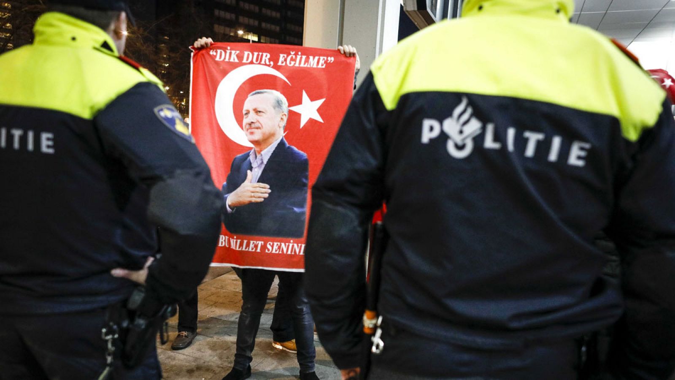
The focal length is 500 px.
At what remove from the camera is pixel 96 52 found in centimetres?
151

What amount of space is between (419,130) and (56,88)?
3.46 ft

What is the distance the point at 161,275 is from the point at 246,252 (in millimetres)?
1664

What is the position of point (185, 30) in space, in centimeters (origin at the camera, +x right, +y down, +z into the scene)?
(-387, -407, 1268)

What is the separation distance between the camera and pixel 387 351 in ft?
4.17

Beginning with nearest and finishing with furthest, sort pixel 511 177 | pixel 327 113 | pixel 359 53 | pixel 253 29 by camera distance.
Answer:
1. pixel 511 177
2. pixel 327 113
3. pixel 359 53
4. pixel 253 29

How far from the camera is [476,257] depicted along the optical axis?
1163mm

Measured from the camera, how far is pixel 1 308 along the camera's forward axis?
1.47 meters

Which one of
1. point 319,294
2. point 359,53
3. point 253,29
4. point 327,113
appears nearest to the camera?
point 319,294

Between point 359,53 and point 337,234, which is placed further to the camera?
point 359,53

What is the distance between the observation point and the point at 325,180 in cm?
133

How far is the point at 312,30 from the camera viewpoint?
4324 mm

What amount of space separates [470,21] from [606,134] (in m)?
0.42

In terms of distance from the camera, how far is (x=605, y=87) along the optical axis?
1135 mm

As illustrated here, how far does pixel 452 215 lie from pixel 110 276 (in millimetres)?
1053

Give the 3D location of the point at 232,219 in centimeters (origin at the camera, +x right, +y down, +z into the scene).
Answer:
(-68, 19, 325)

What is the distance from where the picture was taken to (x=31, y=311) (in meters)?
1.45

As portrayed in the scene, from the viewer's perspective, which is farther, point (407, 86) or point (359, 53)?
point (359, 53)

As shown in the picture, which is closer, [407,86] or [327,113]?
[407,86]

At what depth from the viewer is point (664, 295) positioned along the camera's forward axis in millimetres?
1241

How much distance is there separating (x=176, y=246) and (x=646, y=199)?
1284mm

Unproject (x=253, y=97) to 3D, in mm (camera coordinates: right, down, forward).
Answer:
(-554, -610, 3289)

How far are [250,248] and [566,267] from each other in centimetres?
232
